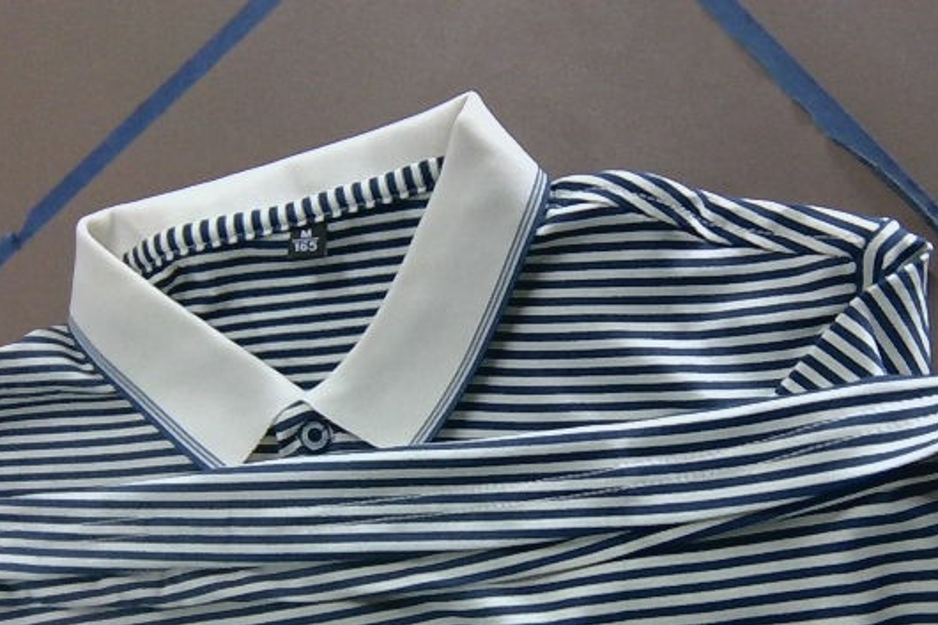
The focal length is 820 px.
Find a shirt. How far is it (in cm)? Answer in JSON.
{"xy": [459, 500], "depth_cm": 27.6}
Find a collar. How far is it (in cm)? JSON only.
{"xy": [195, 381], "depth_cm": 30.3}
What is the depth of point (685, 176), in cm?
28.3
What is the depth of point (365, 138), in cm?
30.6
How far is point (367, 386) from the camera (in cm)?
29.3
